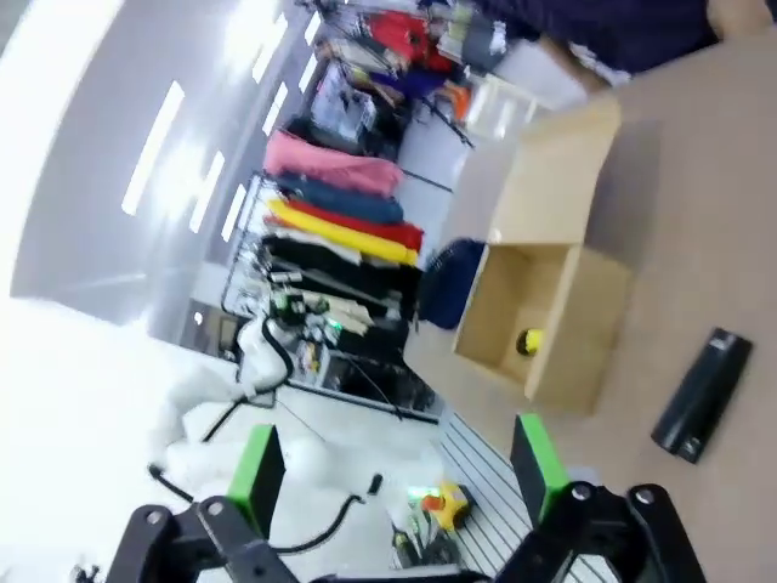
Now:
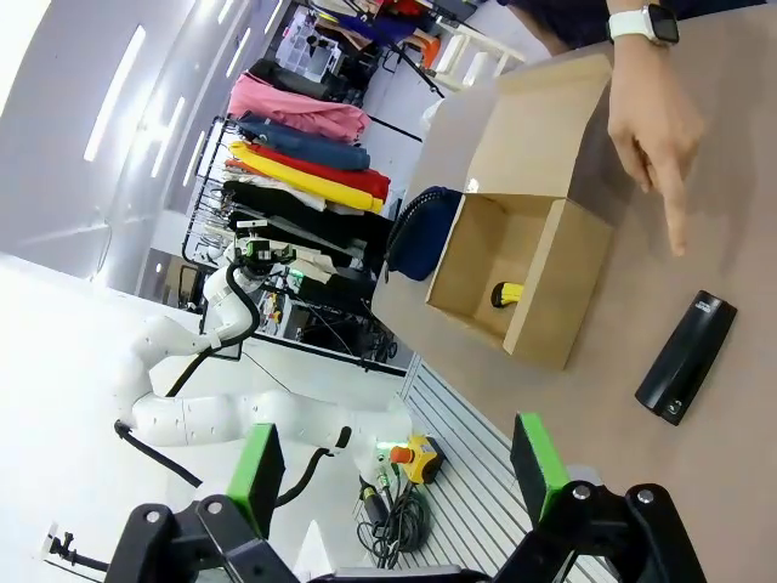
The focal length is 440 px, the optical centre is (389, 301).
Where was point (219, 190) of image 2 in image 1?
[257, 243]
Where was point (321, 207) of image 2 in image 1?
[357, 259]
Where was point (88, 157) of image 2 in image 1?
[128, 210]
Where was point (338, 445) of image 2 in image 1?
[369, 492]
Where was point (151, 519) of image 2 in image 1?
on the gripper
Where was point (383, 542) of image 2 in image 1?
out of view
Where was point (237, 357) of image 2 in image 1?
[271, 405]
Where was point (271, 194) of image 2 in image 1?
[307, 248]
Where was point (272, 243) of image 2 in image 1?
[306, 294]
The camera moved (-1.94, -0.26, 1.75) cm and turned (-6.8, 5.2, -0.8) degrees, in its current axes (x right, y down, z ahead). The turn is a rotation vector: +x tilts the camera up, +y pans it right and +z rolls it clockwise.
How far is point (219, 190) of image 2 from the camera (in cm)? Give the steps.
Same point in image 1: (257, 243)
Lens distortion: too large to triangulate
Depth ≈ 204.5 cm
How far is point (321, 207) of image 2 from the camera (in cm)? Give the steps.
Same point in image 1: (357, 259)
Lens distortion: small
With the camera's turn undone = (357, 259) rotated by (6.8, -5.2, 0.8) degrees = (316, 204)
Disparity in x = 316 − 321 = -5 px, too small to triangulate
Depth ≈ 197.5 cm
